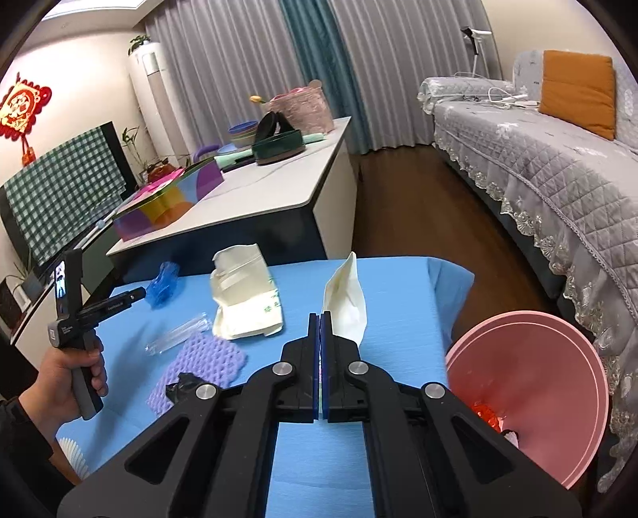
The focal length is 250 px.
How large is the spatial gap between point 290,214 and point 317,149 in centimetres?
34.1

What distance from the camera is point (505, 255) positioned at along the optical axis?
645 mm

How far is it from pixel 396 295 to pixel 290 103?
0.734m

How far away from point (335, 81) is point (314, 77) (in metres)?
0.175

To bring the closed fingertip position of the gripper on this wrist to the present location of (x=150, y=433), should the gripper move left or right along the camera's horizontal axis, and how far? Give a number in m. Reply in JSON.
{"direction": "left", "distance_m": 0.047}

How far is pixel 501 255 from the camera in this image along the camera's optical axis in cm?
65.6

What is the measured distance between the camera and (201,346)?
273 millimetres

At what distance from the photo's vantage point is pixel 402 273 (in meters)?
0.300

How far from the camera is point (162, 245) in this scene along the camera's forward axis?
0.402 metres

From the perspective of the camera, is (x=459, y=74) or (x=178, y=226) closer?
(x=178, y=226)

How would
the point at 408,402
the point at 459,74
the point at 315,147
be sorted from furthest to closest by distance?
1. the point at 459,74
2. the point at 315,147
3. the point at 408,402

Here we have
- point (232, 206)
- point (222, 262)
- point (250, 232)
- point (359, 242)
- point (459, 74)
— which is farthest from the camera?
point (459, 74)

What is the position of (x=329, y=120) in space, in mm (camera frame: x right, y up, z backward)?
(37, 510, -777)

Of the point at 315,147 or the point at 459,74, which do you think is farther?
the point at 459,74

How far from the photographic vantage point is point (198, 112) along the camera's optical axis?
1.841 metres

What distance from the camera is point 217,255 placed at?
0.316 m

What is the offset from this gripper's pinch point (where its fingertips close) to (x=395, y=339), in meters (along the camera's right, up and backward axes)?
(0.076, -0.041, -0.101)

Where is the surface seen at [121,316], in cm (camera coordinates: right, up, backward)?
(-43.6, -12.1, -40.2)

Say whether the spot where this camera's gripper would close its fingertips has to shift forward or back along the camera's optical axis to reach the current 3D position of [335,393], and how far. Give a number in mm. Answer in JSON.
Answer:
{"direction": "back", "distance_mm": 58}

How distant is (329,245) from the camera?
0.395 m

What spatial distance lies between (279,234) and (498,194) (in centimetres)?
75.0

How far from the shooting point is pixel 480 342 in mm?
243

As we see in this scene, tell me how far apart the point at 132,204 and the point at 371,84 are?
1927 mm

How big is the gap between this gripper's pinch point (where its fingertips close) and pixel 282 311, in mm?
181

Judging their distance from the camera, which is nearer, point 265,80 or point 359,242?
point 359,242

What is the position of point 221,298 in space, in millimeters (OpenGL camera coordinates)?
(-138, -52, -326)

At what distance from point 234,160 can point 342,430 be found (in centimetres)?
77.2
